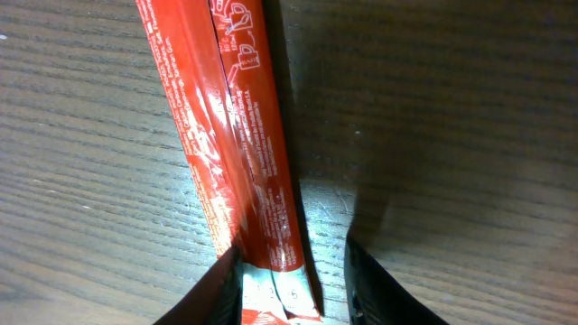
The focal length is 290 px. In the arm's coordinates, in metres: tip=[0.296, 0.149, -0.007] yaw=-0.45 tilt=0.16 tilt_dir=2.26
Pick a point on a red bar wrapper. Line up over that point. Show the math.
Red bar wrapper: at (208, 36)
Where the gripper would land: (285, 268)
Gap right in the picture ≈ -0.018 m
Gap up in the picture ≈ 0.069 m
Picture right, in the arm's axes = (cos(yaw), sin(yaw)) = (cos(-0.45), sin(-0.45)) = (0.900, -0.435)
Picture up, in the arm's axes = (-sin(yaw), cos(yaw)) = (0.435, 0.900)
Move = gap right · picture right + gap up · picture up = -0.018 · (0.900, -0.435) + 0.069 · (0.435, 0.900) = (0.014, 0.070) m
Goal = tip + move = (0.296, 0.149) + (0.014, 0.070) = (0.310, 0.219) m
Length of the move = √(0.014² + 0.070²) = 0.071 m
Lined up already (within 0.02 m)? 0.071 ≥ 0.02, so no
